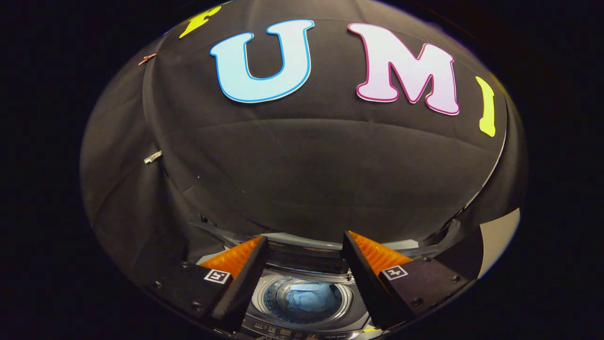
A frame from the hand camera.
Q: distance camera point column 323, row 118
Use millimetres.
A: roughly 368 millimetres
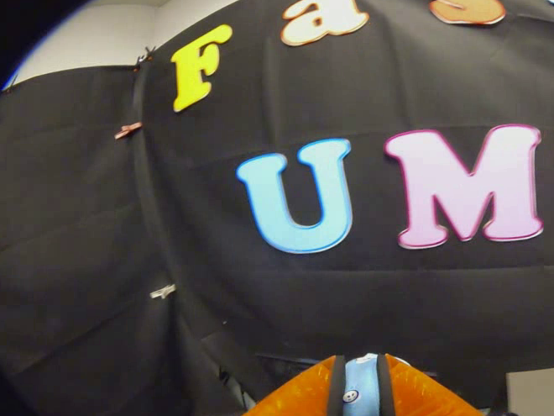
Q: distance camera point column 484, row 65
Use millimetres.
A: roughly 403 millimetres
